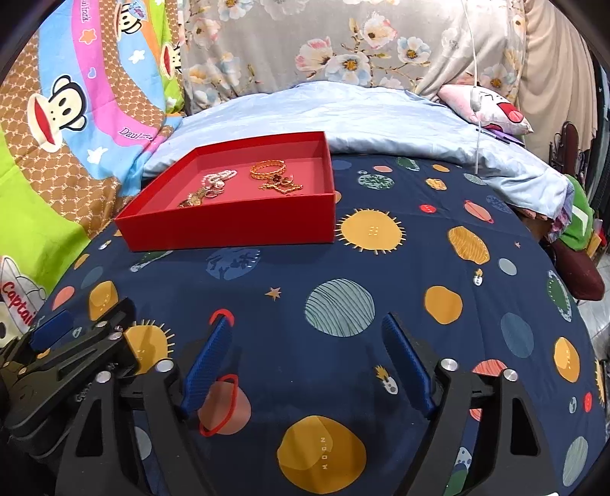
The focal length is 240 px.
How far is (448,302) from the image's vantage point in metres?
0.157

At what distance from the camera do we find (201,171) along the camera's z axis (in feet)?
1.274

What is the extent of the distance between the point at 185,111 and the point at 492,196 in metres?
1.158

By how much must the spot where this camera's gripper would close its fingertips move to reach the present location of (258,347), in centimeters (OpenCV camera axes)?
(-3.2, 2.3, 1.6)

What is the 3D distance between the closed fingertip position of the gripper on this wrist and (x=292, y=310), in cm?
3.8

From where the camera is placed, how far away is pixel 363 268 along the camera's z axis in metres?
0.190

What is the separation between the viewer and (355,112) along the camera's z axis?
57.6 centimetres

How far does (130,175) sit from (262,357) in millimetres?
461

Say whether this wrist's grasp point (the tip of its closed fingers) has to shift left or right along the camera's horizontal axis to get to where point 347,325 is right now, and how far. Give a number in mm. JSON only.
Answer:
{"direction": "right", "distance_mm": 26}

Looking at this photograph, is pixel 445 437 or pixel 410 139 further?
pixel 410 139

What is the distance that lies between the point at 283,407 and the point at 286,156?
0.372 m

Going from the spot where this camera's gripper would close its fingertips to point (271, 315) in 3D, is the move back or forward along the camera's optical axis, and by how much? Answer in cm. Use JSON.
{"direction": "forward", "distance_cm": 3.4}

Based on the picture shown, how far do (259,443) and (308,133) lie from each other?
402 mm

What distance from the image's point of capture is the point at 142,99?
1.564 ft

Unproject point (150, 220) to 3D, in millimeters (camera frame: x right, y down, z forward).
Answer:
(-156, -36, 196)

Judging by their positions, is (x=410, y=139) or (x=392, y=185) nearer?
(x=392, y=185)

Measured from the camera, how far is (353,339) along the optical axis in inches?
5.73

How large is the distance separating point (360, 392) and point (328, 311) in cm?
6.2

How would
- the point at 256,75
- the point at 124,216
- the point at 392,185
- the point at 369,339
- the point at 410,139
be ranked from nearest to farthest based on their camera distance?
the point at 369,339
the point at 124,216
the point at 392,185
the point at 410,139
the point at 256,75

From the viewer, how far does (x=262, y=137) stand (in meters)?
0.360

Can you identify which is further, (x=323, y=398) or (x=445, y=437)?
(x=323, y=398)

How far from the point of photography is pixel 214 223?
19.9 cm

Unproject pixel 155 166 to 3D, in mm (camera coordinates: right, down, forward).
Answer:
(-310, -186, 387)

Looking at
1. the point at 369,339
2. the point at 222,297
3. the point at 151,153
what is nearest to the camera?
the point at 369,339

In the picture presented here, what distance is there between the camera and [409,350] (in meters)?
0.080

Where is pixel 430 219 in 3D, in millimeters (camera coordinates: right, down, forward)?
(139, -43, 237)

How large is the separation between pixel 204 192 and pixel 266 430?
0.306m
